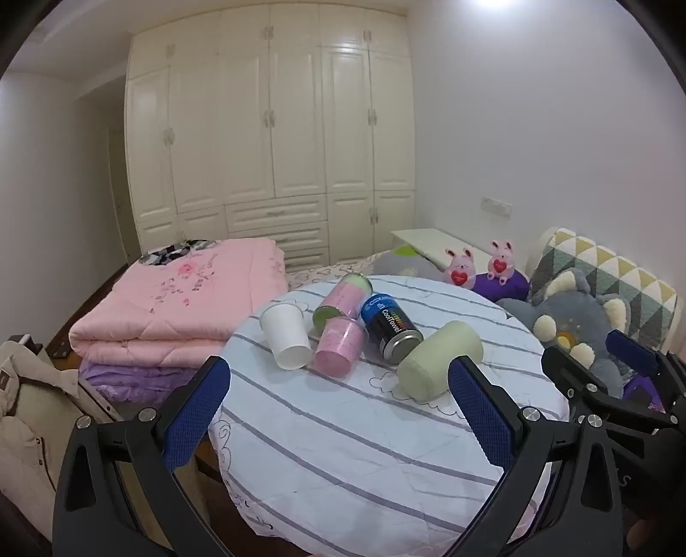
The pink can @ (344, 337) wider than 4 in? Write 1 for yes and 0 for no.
0
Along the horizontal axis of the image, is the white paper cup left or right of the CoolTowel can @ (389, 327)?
Left
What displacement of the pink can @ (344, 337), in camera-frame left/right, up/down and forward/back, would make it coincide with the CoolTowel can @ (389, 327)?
Right: 2.6 in, up: 0.4 in and forward: 0.4 in
